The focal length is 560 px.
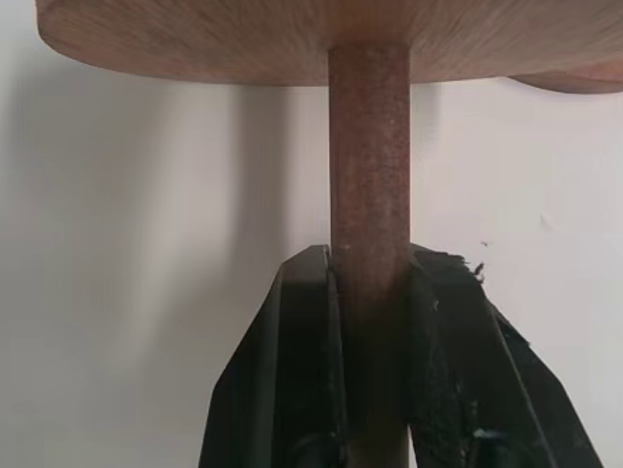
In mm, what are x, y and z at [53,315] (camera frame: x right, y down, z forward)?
(-54, 17, 117)

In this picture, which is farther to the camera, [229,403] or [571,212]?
[571,212]

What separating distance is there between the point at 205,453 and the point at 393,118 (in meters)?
0.050

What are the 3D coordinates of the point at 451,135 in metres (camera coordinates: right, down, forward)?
(0.034, -0.024, 0.136)

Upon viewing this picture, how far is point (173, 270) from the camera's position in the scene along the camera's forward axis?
0.403 ft

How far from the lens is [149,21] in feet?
0.230

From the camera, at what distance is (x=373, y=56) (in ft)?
0.257

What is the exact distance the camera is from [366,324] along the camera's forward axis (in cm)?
8.2

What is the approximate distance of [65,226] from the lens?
11.8 centimetres

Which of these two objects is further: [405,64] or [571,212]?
[571,212]

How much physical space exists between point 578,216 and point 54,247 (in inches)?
4.97

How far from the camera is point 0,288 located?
0.378 ft

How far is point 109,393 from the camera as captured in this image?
4.69 inches

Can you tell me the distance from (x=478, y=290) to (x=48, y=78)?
0.318ft

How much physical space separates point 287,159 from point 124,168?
0.118 ft

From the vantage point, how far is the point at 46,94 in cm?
11.7

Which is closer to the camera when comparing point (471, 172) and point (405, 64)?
point (405, 64)

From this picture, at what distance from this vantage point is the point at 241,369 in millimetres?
69

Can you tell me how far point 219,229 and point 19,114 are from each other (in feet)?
0.157

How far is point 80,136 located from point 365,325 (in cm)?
7.5

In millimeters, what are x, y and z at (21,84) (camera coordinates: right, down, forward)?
(-60, -31, 115)
